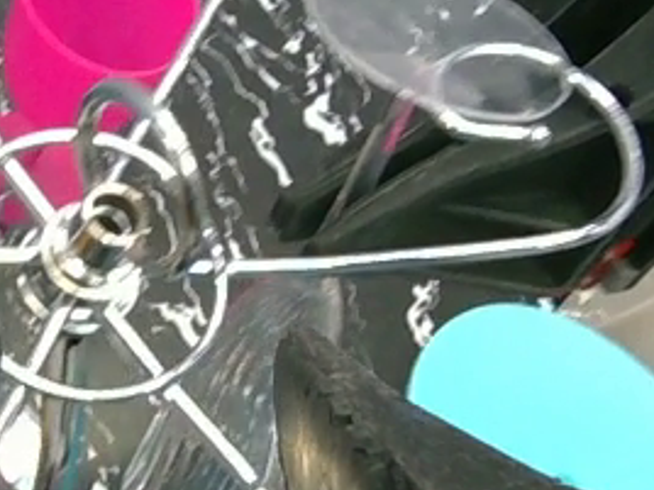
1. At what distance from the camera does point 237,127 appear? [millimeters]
619 mm
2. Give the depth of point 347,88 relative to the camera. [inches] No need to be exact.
27 in
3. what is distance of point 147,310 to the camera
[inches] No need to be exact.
21 in
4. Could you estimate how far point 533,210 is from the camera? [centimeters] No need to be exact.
26 cm
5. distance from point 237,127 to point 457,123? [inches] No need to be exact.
16 in
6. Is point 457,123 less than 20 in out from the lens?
yes
